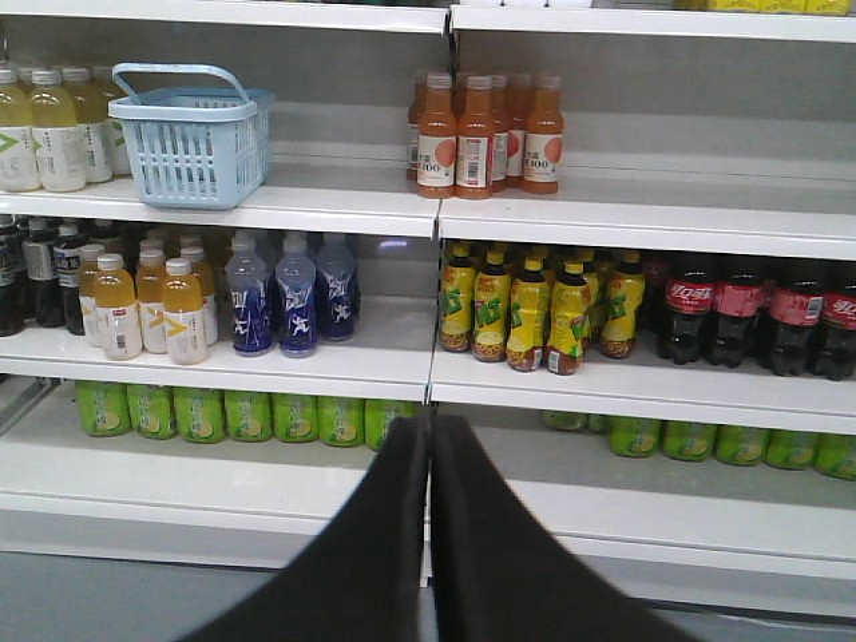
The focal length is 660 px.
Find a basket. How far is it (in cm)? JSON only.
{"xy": [197, 139], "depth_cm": 96.9}
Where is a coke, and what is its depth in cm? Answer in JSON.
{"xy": [688, 294], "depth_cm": 118.0}
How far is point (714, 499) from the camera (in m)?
1.27
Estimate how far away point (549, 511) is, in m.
1.23
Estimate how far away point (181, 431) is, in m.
1.39
